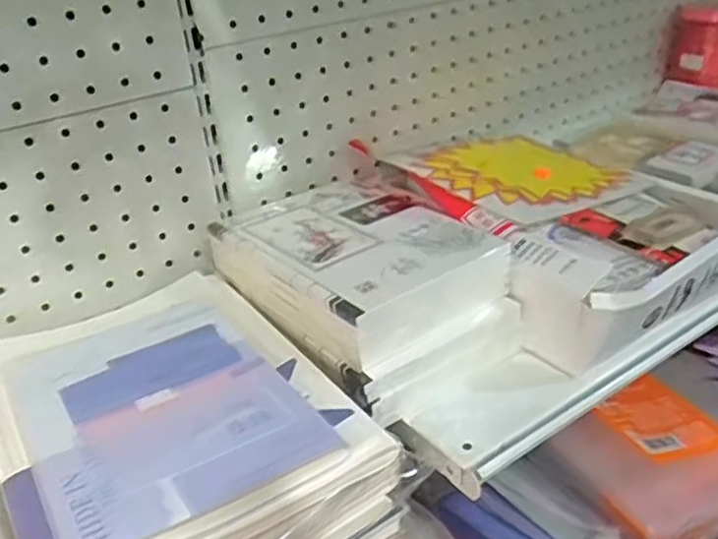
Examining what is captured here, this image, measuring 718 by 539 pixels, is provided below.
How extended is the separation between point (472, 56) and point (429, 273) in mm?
319

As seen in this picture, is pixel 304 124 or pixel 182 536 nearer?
pixel 182 536

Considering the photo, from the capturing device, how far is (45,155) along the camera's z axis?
0.483m

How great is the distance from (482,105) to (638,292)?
0.331 meters

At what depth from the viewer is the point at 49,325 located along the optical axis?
1.731 feet

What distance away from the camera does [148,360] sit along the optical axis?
0.439 m

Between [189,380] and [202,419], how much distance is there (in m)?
0.039

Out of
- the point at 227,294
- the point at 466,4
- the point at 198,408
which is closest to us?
the point at 198,408

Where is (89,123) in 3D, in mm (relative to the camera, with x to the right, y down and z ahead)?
(-191, -104, 491)

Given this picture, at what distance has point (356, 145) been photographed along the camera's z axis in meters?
0.634

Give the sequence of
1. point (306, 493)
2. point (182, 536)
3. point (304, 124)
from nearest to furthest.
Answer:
point (182, 536)
point (306, 493)
point (304, 124)

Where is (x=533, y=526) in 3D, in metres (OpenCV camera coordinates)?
(0.153, 0.226, 0.607)

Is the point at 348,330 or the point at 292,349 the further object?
the point at 292,349

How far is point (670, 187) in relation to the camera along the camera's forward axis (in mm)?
605

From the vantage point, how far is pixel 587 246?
50.3 cm

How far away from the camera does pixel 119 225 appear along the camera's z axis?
1.753 feet

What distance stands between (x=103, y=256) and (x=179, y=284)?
6.1 centimetres

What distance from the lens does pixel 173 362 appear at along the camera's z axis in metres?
0.437

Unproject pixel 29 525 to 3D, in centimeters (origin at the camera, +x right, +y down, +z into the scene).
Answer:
(-15.5, 12.1, 32.6)

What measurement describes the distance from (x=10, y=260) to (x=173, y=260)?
0.124 meters

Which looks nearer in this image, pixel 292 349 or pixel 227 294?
pixel 292 349

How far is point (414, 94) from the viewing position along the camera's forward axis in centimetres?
65.5

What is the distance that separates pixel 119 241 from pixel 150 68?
0.440ft
